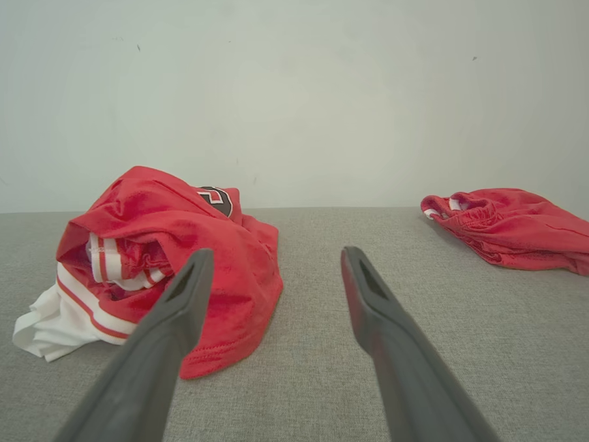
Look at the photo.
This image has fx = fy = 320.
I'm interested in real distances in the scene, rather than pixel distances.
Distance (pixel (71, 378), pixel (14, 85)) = 68.2 centimeters
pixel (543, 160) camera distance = 59.4 centimeters
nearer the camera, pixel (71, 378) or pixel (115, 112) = pixel (71, 378)
